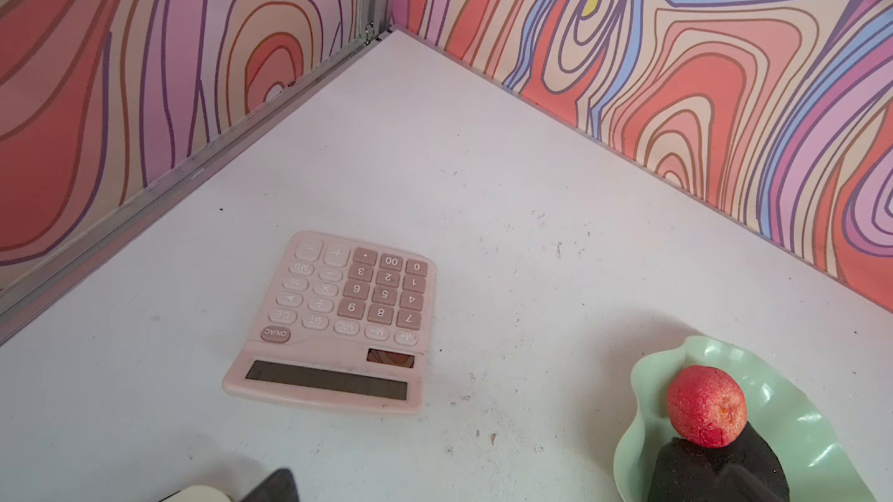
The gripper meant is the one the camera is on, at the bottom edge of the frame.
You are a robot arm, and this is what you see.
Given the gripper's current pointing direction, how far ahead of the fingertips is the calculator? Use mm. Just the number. 174
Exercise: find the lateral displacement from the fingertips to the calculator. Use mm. left: 114
